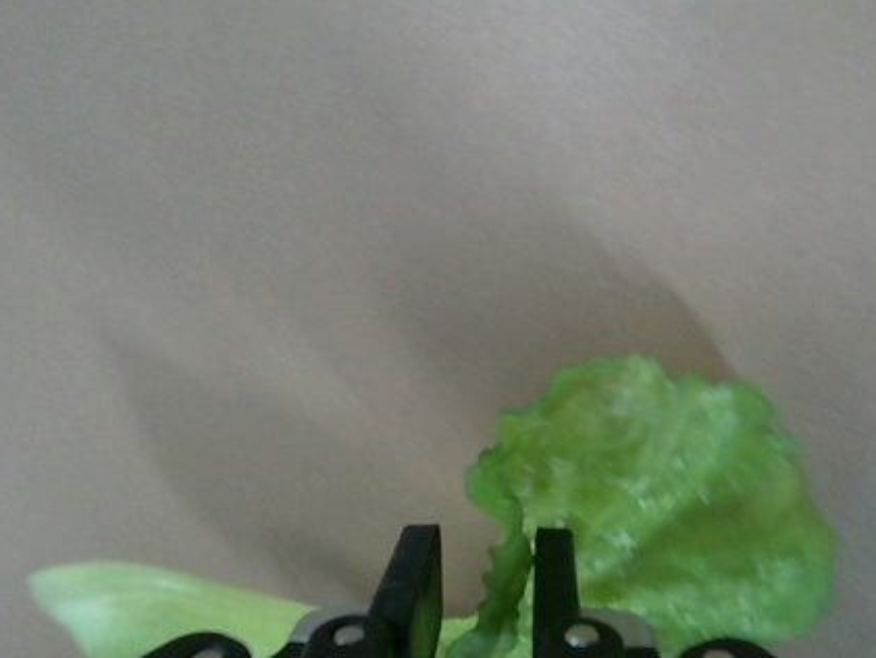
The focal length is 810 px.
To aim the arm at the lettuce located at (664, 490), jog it 1.5 inches right and 0.9 inches up.
